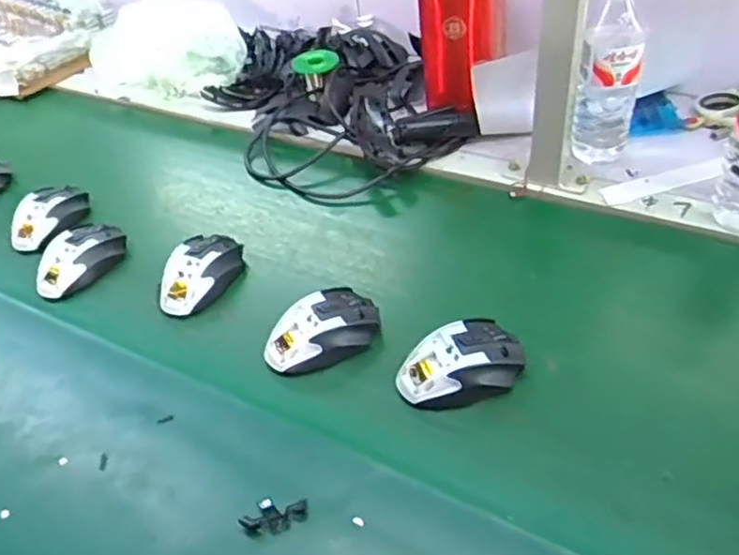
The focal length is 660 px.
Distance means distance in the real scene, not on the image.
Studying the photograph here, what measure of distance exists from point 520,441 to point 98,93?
92.4 cm

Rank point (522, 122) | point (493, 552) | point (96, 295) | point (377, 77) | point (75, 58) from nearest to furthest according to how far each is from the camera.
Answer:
point (493, 552), point (96, 295), point (522, 122), point (377, 77), point (75, 58)

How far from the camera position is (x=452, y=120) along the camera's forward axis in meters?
0.870

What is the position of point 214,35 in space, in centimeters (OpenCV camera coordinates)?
(-25.6, -40.0, 107.0)

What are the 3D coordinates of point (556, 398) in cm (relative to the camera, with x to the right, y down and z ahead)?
(16.7, 10.8, 60.9)

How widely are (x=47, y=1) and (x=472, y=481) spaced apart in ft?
3.943

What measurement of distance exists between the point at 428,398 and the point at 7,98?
3.197 feet

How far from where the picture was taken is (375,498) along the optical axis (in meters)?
0.530

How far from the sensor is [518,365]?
1.956 ft

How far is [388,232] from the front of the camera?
0.782 metres

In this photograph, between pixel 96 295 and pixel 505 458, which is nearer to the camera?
pixel 505 458

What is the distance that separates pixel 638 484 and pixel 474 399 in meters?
0.143

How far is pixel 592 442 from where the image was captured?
0.577 metres

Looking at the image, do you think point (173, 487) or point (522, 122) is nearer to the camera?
point (173, 487)

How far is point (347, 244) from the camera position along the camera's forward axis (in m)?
0.773

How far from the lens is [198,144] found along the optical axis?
975mm

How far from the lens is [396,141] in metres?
0.858

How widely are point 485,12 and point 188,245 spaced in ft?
1.508

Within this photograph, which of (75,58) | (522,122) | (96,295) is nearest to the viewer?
(96,295)

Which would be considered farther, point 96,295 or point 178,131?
point 178,131

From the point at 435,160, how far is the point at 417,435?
1.373 ft

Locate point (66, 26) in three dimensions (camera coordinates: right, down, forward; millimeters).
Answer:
(-550, -455, 1164)

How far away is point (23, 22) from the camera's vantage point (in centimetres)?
115.8
